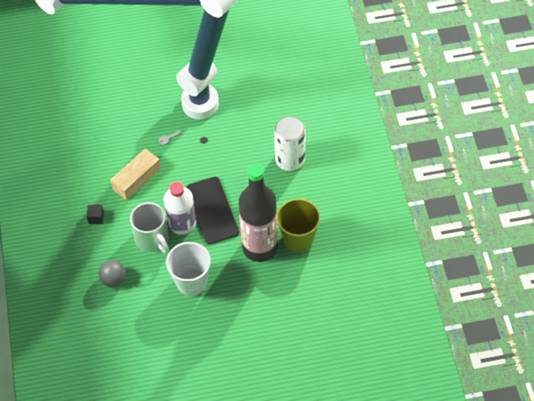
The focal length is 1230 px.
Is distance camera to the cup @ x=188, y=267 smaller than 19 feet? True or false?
true
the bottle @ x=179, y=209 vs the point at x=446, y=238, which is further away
point at x=446, y=238
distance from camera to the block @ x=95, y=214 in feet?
8.7
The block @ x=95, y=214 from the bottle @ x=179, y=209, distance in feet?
0.7
